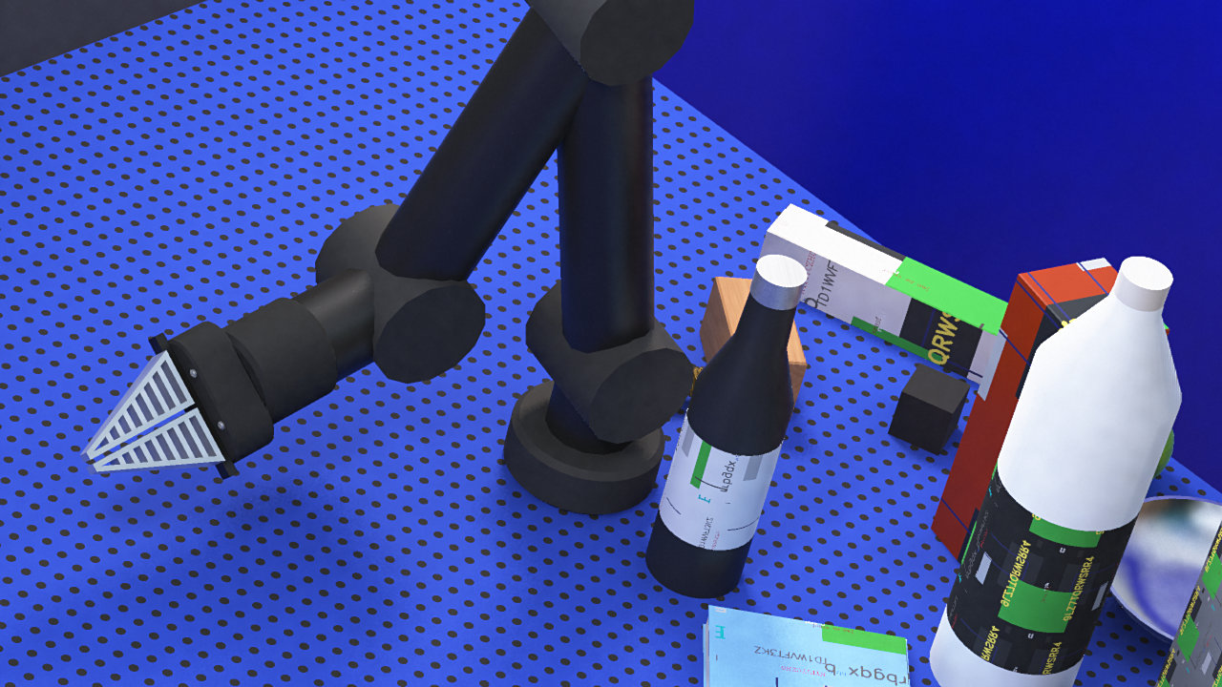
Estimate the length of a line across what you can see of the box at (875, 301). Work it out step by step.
Real size ≈ 5.6 cm
Edges: (863, 329), (898, 253)
Apparent size = √((898 − 863)² + (329 − 253)²) = 84 px
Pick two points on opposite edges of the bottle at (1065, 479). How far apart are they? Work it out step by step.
Real size ≈ 8.6 cm
Edges: (999, 456), (1141, 506)
Apparent size = √((1141 − 999)² + (506 − 456)²) = 151 px
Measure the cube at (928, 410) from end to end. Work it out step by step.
Real size ≈ 4.9 cm
Edges: (913, 444), (944, 374)
Apparent size = √((944 − 913)² + (444 − 374)²) = 77 px
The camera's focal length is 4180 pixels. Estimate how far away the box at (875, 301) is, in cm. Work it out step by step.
Distance from the camera = focal length × real size ÷ apparent size = 4180 × 5.6 ÷ 84 = 278.7 cm
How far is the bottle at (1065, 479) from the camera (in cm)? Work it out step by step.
Distance from the camera = focal length × real size ÷ apparent size = 4180 × 8.6 ÷ 151 = 238.1 cm
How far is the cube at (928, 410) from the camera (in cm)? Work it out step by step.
Distance from the camera = focal length × real size ÷ apparent size = 4180 × 4.9 ÷ 77 = 266.0 cm
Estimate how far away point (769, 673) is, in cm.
246.9
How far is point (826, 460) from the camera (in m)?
2.66
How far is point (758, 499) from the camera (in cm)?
249.7
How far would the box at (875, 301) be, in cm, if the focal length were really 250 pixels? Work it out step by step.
Distance from the camera = focal length × real size ÷ apparent size = 250 × 5.6 ÷ 84 = 16.7 cm
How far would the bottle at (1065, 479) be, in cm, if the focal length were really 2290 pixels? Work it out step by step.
Distance from the camera = focal length × real size ÷ apparent size = 2290 × 8.6 ÷ 151 = 130.4 cm
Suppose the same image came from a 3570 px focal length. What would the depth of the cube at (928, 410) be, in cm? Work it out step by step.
Distance from the camera = focal length × real size ÷ apparent size = 3570 × 4.9 ÷ 77 = 227.2 cm
